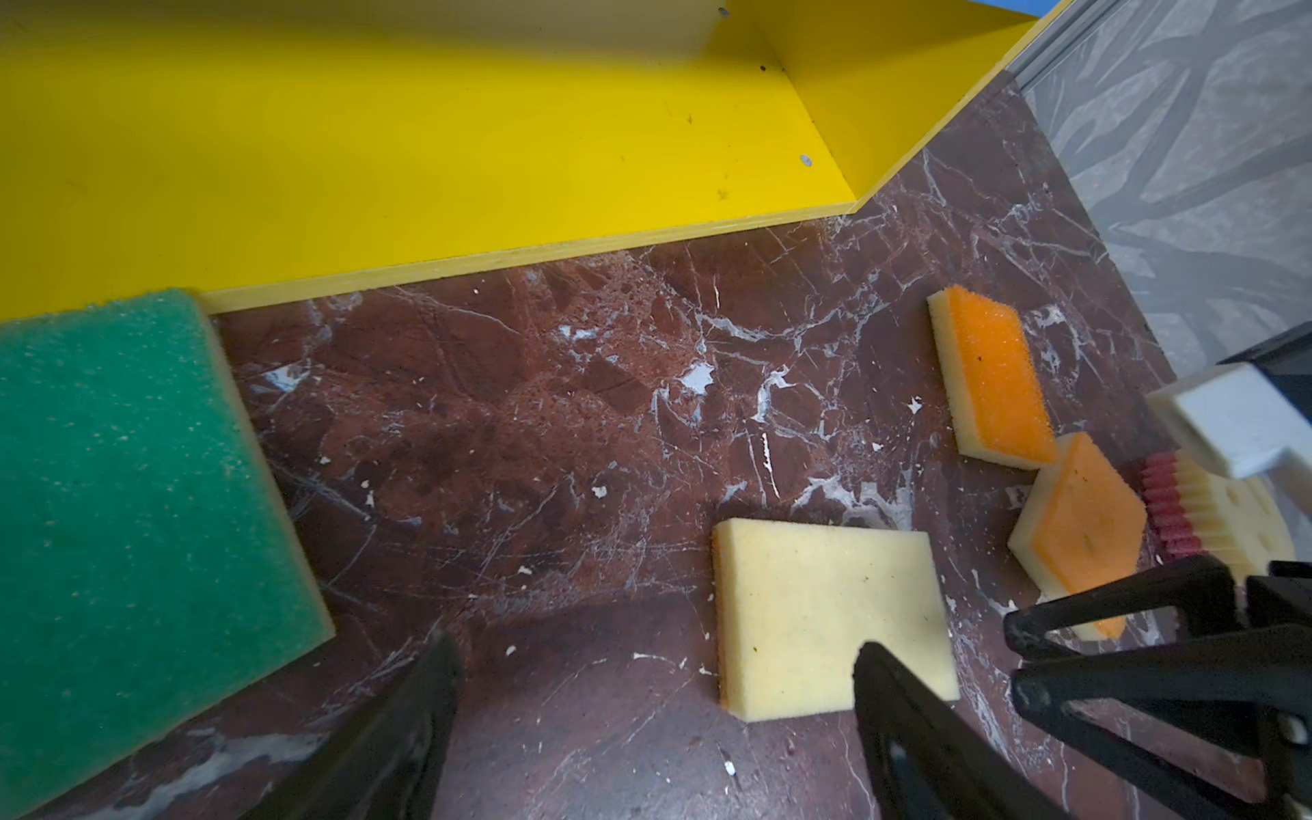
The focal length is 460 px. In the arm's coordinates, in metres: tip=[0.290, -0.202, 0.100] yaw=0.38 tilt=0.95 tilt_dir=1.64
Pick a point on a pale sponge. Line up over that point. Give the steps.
Pale sponge: pixel (817, 590)
Going straight down, the gripper lands at: (552, 654)
Gap right in the image ≈ 0.112 m
Gap up in the image ≈ 0.021 m
Image right, in the arm's axes = (cos(yaw), sin(yaw)) = (cos(0.38), sin(0.38)) = (0.929, 0.371)
Image up, in the arm's axes = (-sin(yaw), cos(yaw)) = (-0.371, 0.929)
Move = gap right · image right + gap up · image up = 0.112 · (0.929, 0.371) + 0.021 · (-0.371, 0.929) = (0.096, 0.061) m
Goal = tip + move = (0.290, -0.202) + (0.096, 0.061) = (0.386, -0.141) m
Length of the move = √(0.096² + 0.061²) = 0.114 m
Lined up to begin with (within 0.02 m)? 0.114 ≥ 0.02, so no
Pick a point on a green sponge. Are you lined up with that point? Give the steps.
Green sponge: pixel (161, 599)
Going straight down, the gripper lands at: (552, 654)
Gap right in the image ≈ -0.110 m
Gap up in the image ≈ 0.016 m
Image right, in the arm's axes = (cos(yaw), sin(yaw)) = (cos(0.38), sin(0.38)) = (0.929, 0.371)
Image up, in the arm's axes = (-sin(yaw), cos(yaw)) = (-0.371, 0.929)
Move = gap right · image right + gap up · image up = -0.110 · (0.929, 0.371) + 0.016 · (-0.371, 0.929) = (-0.108, -0.026) m
Goal = tip + move = (0.290, -0.202) + (-0.108, -0.026) = (0.182, -0.228) m
Length of the move = √((-0.108)² + (-0.026)²) = 0.111 m
Lined up (within 0.02 m)? 0.111 ≥ 0.02, so no
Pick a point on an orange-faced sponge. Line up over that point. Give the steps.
Orange-faced sponge: pixel (995, 397)
Going straight down, the gripper lands at: (552, 654)
Gap right in the image ≈ 0.273 m
Gap up in the image ≈ 0.134 m
Image right, in the arm's axes = (cos(yaw), sin(yaw)) = (cos(0.38), sin(0.38)) = (0.929, 0.371)
Image up, in the arm's axes = (-sin(yaw), cos(yaw)) = (-0.371, 0.929)
Move = gap right · image right + gap up · image up = 0.273 · (0.929, 0.371) + 0.134 · (-0.371, 0.929) = (0.204, 0.226) m
Goal = tip + move = (0.290, -0.202) + (0.204, 0.226) = (0.494, 0.024) m
Length of the move = √(0.204² + 0.226²) = 0.304 m
Lined up to begin with (within 0.02 m)? 0.304 ≥ 0.02, so no
